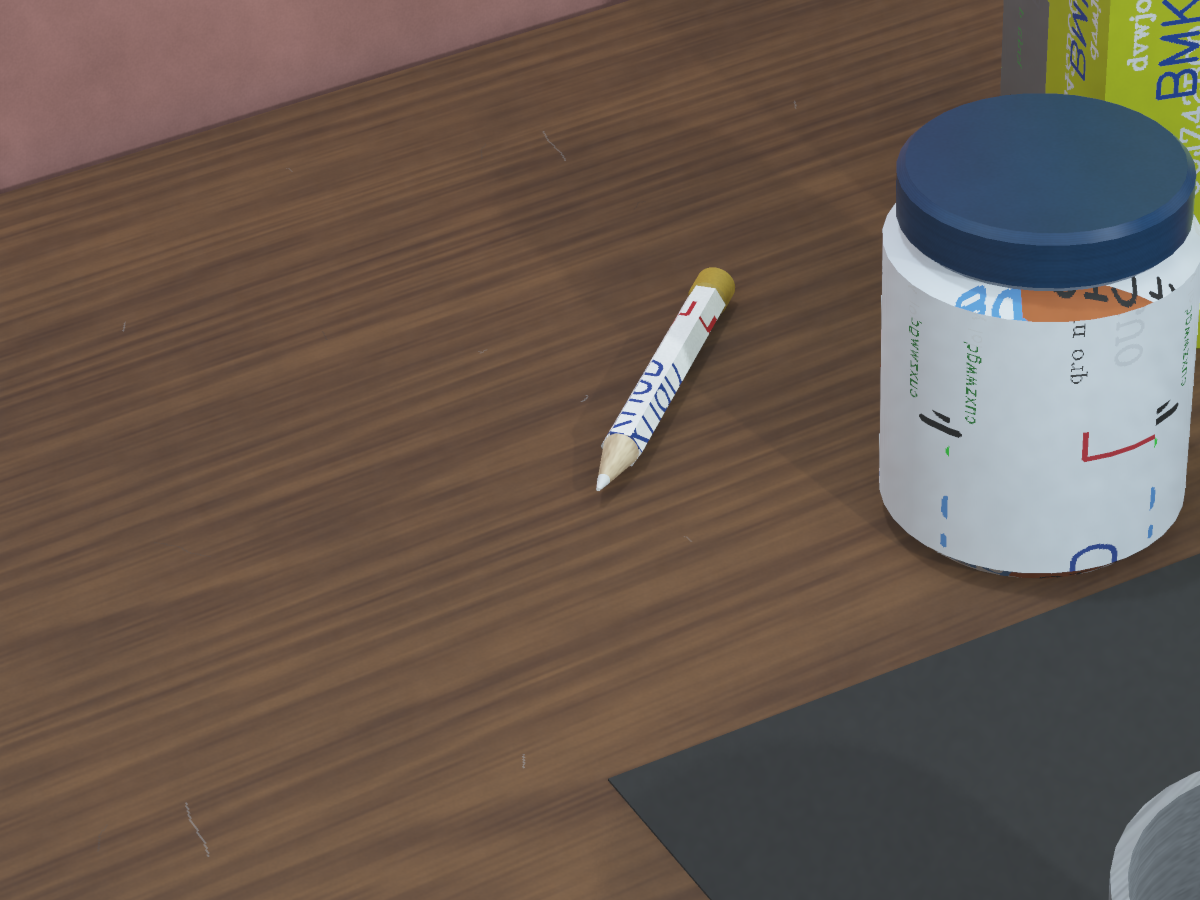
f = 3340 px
closer to camera: the pencil at (665, 373) or the surface at (1025, 256)? Answer: surface at (1025, 256)
Is the separation between the jar at (1038, 334) and the camera under 170 cm? Answer: Yes.
Tell me the distance from the viewpoint to the surface at (771, 651). Answer in centimetres. Leave out the unit. Answer: 76.8
What's the distance to the surface at (500, 887) from the camera position? Answer in centimetres. Leave out the unit. Answer: 70.6
What is the true 3D distance from the pencil at (665, 373) to the jar at (1038, 334)? Answer in centimetres. Leave out the unit. Answer: 13.3
Which has the lower depth value, the surface at (884, 196) or the surface at (256, 769)? Answer: surface at (256, 769)
I wonder if the surface at (693, 192) is further away from the camera than the surface at (975, 454). Answer: Yes.
